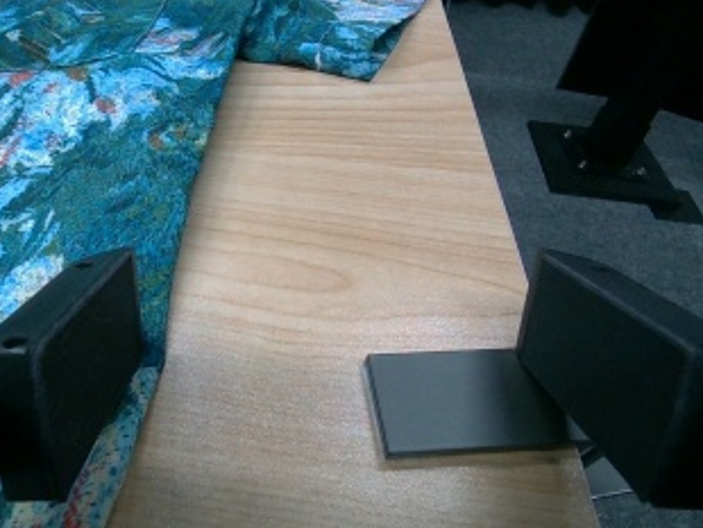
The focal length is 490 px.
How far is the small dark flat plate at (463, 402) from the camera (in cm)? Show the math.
Actual size: about 2.1 cm
Edges: (463, 351), (470, 452)
Apparent size = sqrt((470 - 463)^2 + (452 - 351)^2) = 101 px
Distance from the camera = focal length * actual size / apparent size = 490 * 2.1 / 101 = 10.2 cm
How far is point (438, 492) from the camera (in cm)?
8.7
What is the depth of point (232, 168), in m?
0.147
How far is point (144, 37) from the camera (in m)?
0.193
